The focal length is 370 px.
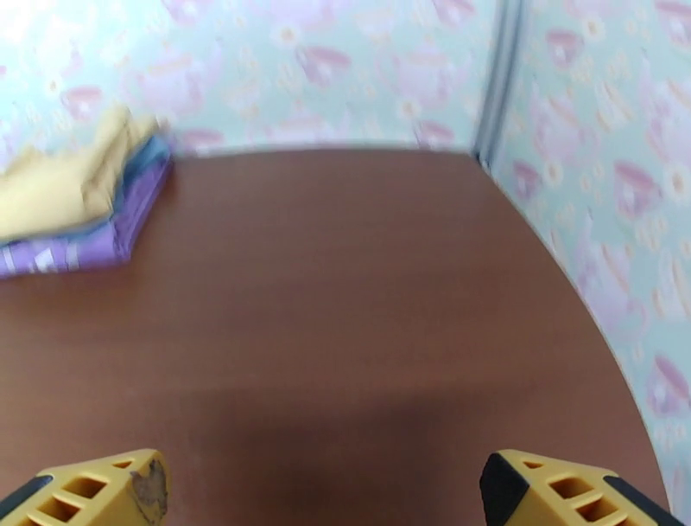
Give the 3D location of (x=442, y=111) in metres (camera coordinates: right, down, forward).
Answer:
(0.146, -0.240, 0.440)

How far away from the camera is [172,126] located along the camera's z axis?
0.40m

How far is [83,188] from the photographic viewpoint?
227 millimetres

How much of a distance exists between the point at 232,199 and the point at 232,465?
0.787ft

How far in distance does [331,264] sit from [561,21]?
0.39 metres

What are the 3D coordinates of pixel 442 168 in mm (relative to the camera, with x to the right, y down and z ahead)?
(126, -140, 402)

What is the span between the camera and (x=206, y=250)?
27.5cm

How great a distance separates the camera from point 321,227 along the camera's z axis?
304 mm

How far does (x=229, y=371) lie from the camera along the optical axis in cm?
20.4

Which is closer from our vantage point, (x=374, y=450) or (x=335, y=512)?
(x=335, y=512)

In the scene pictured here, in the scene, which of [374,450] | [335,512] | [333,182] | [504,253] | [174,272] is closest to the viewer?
[335,512]

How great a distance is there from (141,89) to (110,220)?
0.733ft

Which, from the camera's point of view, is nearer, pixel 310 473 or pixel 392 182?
pixel 310 473

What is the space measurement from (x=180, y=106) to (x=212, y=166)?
111 millimetres

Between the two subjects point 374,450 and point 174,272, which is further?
point 174,272

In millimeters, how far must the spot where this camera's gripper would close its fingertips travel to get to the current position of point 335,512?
88

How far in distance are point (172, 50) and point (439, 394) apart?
447mm

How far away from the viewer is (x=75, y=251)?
9.83 inches

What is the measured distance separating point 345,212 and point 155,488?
27.8cm

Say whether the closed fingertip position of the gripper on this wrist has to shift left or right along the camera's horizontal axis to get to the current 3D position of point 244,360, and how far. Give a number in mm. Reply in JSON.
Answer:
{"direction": "left", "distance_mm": 57}

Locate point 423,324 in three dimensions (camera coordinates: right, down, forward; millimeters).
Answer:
(58, 26, 239)

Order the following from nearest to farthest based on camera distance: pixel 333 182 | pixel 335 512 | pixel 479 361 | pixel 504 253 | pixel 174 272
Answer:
pixel 335 512 < pixel 479 361 < pixel 174 272 < pixel 504 253 < pixel 333 182

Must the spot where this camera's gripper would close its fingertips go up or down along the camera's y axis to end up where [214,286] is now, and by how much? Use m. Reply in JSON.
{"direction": "up", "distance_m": 0.049}

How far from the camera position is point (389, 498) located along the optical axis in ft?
0.52

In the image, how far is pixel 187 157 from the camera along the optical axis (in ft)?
1.27

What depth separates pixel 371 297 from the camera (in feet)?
0.83

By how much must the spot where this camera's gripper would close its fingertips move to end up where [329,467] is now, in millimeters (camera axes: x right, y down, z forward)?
(-6, 44, 80)
